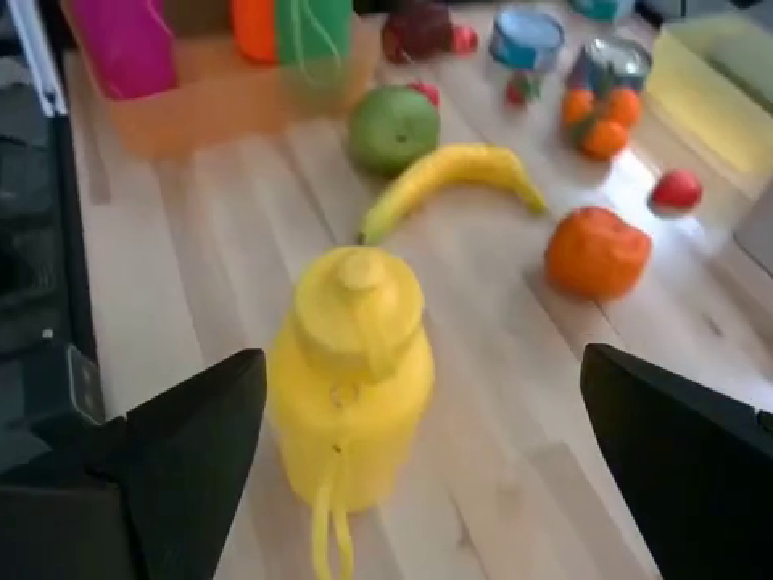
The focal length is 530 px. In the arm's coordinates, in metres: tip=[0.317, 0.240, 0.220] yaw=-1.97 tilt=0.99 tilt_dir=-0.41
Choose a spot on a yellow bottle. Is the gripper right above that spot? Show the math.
Yellow bottle: at (348, 353)
Going straight down, the gripper lands at: (395, 560)
Offset right in the picture ~ -0.023 m
Offset up in the picture ~ 0.038 m
Picture right, in the arm's axes = (cos(yaw), sin(yaw)) = (cos(-1.97), sin(-1.97)) = (-0.389, -0.921)
Picture up, in the arm's axes = (-sin(yaw), cos(yaw)) = (0.921, -0.389)
Move = offset right * picture right + offset up * picture up = -0.023 * (-0.389, -0.921) + 0.038 * (0.921, -0.389) = (0.044, 0.006) m
Goal = tip + move = (0.317, 0.240) + (0.044, 0.006) = (0.361, 0.246) m
Length of the move = sqrt(0.044**2 + 0.006**2) = 0.044 m
Lined up (within 0.02 m)? 0.044 >= 0.02, so no
